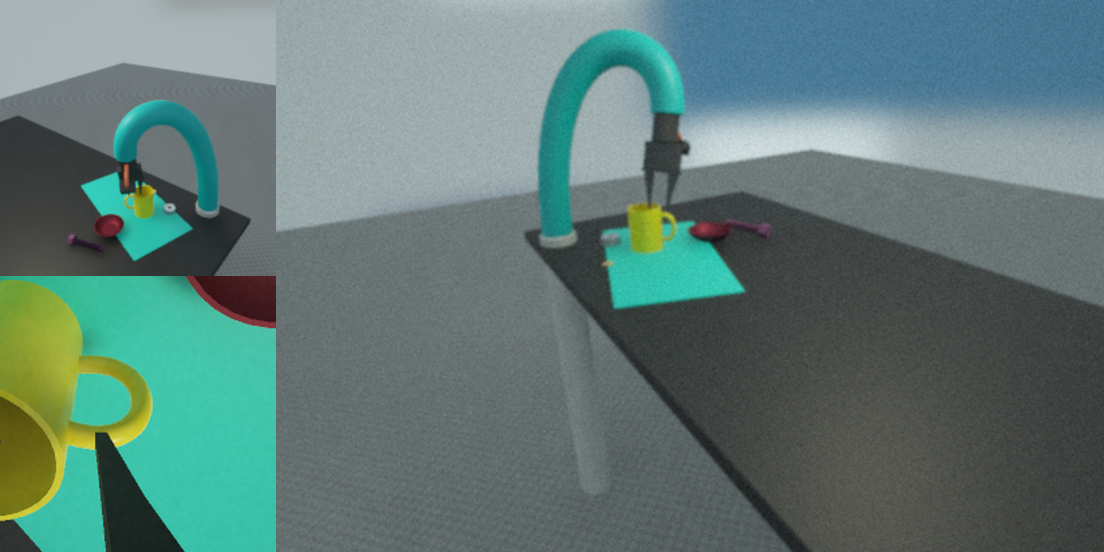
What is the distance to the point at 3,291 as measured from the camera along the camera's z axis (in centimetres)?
18.2

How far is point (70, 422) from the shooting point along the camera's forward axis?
0.159 m

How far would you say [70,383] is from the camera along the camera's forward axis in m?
0.171

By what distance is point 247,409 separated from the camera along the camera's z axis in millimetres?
260
